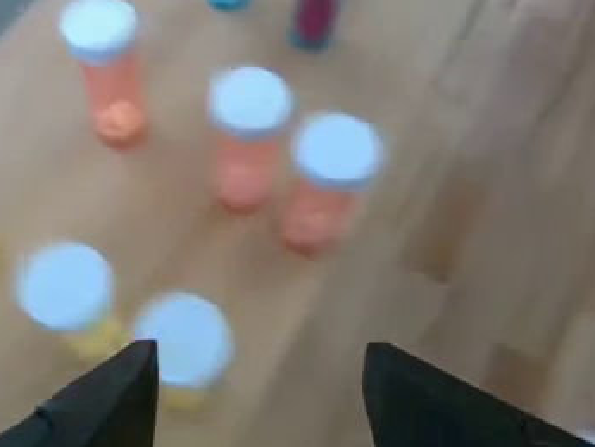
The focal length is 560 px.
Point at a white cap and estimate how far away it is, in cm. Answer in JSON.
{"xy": [66, 277], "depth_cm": 16.4}
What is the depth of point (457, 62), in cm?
45.7
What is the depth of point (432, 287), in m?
0.38
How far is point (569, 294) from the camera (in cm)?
38.2
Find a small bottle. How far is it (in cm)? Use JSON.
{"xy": [100, 16], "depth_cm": 19.8}
